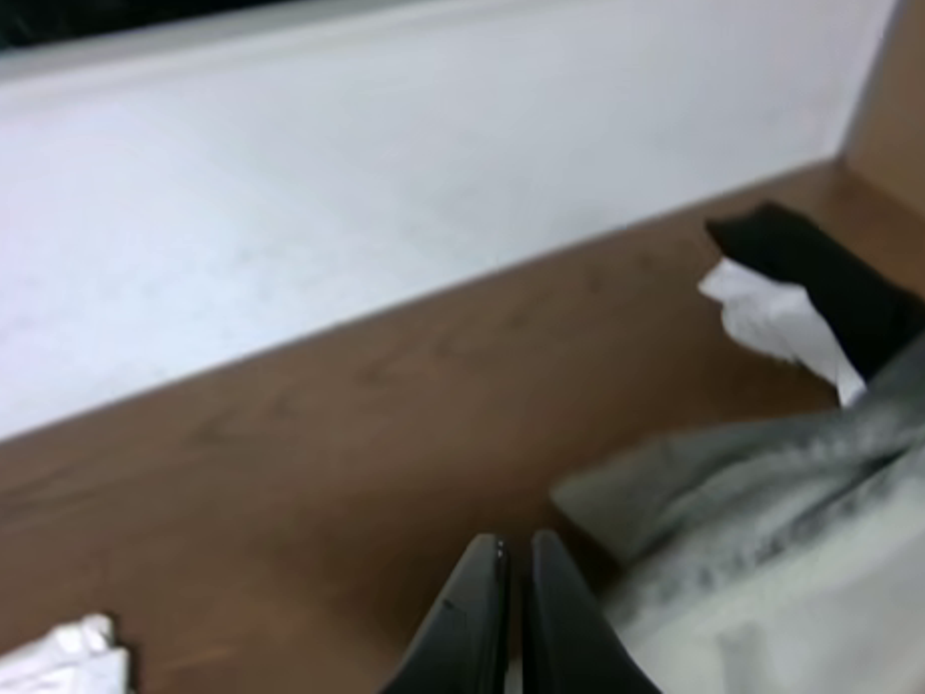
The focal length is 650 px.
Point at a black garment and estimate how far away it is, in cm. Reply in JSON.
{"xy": [771, 241], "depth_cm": 94.7}
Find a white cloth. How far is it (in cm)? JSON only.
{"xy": [771, 321], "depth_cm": 82.6}
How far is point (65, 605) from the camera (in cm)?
60.2
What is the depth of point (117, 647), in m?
0.57
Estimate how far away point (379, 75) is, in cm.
67.0
